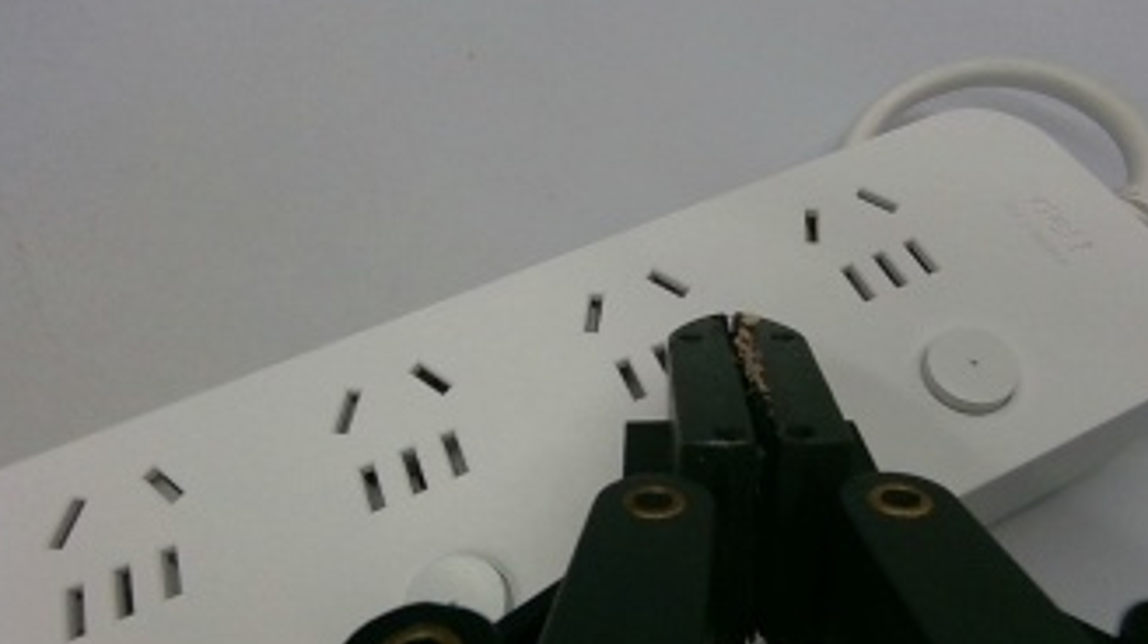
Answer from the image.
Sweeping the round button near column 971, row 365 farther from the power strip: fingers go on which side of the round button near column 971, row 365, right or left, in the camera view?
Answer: Left
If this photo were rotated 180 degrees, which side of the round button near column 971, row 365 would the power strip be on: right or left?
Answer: Right
